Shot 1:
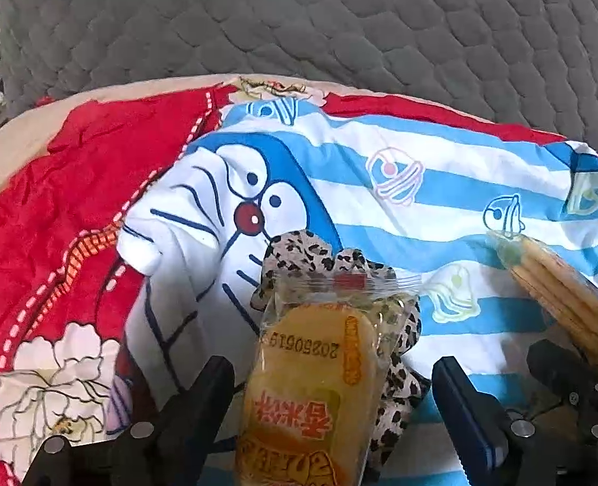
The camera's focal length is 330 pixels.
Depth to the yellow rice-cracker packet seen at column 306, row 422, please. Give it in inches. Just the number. 3.3
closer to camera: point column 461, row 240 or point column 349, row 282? point column 349, row 282
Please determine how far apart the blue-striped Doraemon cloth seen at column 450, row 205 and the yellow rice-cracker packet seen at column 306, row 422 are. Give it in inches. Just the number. 6.3
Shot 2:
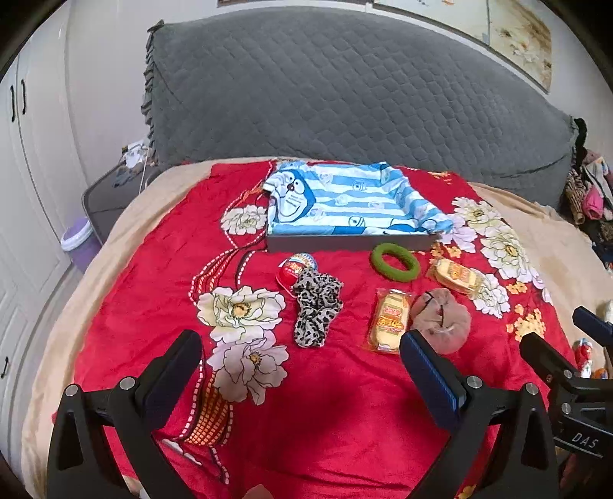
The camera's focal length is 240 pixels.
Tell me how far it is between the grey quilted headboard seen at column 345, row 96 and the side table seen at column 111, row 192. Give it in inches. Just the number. 37.6
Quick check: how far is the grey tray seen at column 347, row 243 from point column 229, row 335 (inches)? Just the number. 9.1
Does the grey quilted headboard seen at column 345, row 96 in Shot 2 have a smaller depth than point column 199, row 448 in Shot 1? No
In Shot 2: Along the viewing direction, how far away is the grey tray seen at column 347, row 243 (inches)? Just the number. 15.1
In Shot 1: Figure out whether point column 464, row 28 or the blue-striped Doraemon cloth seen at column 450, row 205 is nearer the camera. blue-striped Doraemon cloth seen at column 450, row 205
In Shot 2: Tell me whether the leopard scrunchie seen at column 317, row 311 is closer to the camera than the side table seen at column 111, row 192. Yes
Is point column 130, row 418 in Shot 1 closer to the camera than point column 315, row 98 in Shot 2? Yes
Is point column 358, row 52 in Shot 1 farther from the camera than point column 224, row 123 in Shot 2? No
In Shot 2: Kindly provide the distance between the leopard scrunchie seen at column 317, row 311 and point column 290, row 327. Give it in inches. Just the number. 2.0
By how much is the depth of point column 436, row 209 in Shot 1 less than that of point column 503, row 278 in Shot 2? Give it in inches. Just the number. 5.4
